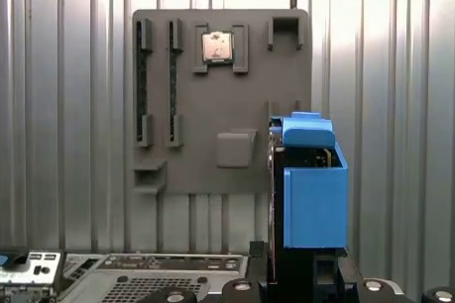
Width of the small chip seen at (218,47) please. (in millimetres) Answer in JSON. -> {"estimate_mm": 34}
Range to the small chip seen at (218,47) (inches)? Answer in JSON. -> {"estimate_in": 17.7}
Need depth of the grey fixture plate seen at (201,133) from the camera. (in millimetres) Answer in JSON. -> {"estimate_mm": 464}
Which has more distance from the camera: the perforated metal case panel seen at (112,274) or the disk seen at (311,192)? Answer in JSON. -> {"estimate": "perforated metal case panel"}
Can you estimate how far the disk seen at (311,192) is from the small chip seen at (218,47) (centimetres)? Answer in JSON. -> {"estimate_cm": 35.2}
